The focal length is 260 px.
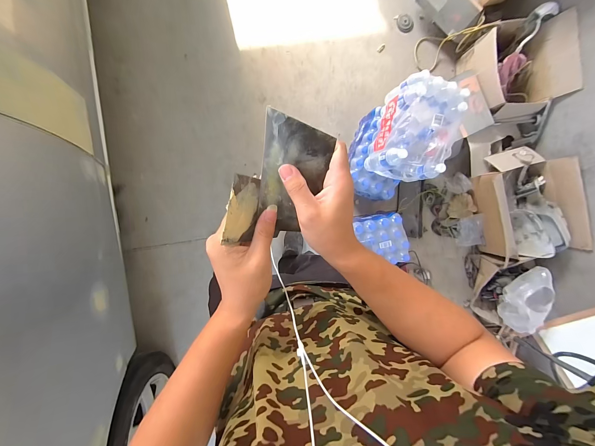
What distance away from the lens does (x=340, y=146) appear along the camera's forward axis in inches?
10.95

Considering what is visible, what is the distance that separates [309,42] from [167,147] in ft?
2.885

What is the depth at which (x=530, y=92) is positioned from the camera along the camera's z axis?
4.065ft

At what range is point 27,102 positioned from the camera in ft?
2.081

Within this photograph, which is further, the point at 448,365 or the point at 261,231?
the point at 448,365

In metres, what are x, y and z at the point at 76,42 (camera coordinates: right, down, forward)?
(-0.727, -0.593, 0.868)

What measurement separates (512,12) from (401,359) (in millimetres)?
1689

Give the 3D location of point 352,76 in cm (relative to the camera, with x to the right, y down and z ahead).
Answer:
(27.9, -74.6, 134.3)

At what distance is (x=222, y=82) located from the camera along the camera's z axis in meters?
1.276

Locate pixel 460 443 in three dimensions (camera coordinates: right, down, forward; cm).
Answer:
(11.9, 16.1, 19.3)

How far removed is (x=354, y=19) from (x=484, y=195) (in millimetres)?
1089

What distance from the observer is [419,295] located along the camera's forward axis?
1.110 ft

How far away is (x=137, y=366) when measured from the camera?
0.991m

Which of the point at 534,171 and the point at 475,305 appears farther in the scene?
the point at 475,305

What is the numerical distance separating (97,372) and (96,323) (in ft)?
0.429

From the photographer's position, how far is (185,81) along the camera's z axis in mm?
1252

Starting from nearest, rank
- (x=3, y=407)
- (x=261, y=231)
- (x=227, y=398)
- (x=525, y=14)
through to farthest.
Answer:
(x=261, y=231)
(x=227, y=398)
(x=3, y=407)
(x=525, y=14)

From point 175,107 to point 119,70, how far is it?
283mm

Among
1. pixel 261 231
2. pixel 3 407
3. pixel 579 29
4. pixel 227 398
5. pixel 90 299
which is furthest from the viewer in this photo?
pixel 579 29

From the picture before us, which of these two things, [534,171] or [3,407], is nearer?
[3,407]

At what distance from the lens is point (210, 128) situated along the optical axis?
1.294 m

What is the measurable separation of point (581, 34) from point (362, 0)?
0.918 metres

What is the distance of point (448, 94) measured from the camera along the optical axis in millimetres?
989
